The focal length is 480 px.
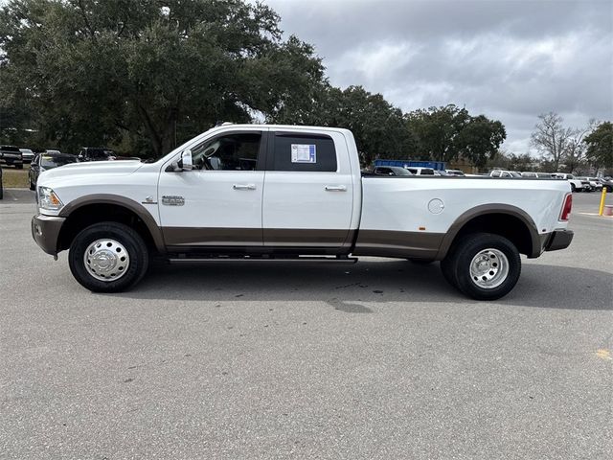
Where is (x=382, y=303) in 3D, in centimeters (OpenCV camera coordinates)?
(89, 85, 561)

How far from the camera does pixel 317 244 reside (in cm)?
581

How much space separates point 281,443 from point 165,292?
3313 millimetres

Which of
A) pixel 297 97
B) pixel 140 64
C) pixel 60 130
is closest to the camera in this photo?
pixel 140 64

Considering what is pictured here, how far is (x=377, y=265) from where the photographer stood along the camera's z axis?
769 cm

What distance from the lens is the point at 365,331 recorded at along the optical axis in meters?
4.67

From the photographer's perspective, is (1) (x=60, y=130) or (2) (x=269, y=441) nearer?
(2) (x=269, y=441)

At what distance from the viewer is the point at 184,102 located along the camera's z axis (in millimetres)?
22203

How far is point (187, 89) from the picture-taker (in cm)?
2072

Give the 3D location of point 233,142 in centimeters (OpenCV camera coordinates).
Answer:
(-87, -104, 571)

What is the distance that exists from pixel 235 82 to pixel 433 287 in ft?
57.6

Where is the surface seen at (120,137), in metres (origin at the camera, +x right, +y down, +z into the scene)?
(-14.65, -7.27, 37.88)

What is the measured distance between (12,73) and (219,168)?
2116 cm

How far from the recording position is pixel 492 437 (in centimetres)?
298

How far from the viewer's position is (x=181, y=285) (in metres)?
6.10

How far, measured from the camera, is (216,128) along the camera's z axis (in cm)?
571

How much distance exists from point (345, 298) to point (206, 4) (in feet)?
70.3

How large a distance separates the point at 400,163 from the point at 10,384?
1581 inches

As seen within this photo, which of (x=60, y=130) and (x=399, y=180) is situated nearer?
(x=399, y=180)

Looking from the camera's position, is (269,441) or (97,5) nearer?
(269,441)

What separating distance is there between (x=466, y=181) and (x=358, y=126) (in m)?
47.2

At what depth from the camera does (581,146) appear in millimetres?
78938

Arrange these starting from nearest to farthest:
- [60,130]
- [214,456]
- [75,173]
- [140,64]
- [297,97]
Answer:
[214,456] → [75,173] → [140,64] → [297,97] → [60,130]
